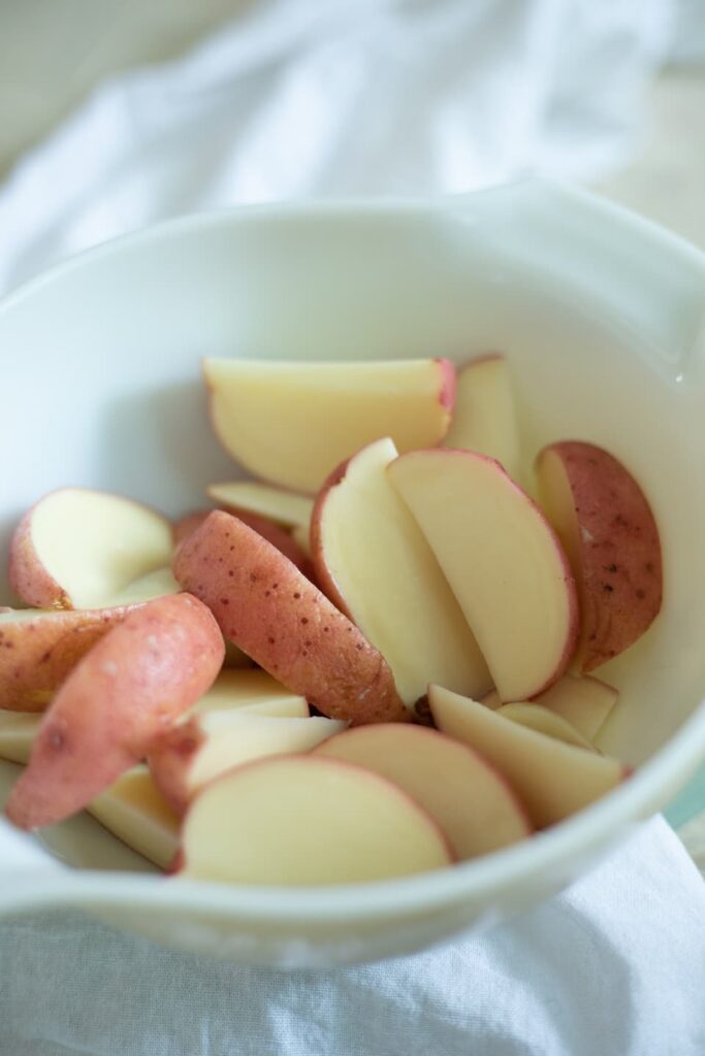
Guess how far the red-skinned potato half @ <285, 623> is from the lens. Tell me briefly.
Somewhere near 441 millimeters.
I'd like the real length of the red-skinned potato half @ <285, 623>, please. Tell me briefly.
68 millimeters, roughly.
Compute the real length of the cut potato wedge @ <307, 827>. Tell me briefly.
Roughly 57 millimeters at its longest.
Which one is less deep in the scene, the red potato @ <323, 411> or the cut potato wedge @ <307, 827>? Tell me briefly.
The cut potato wedge is in front.
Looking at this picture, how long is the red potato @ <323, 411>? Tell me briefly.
I'd guess 68 millimeters.
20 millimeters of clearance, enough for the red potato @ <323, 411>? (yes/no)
No.
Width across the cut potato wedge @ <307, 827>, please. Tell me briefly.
Just about 28 millimeters.
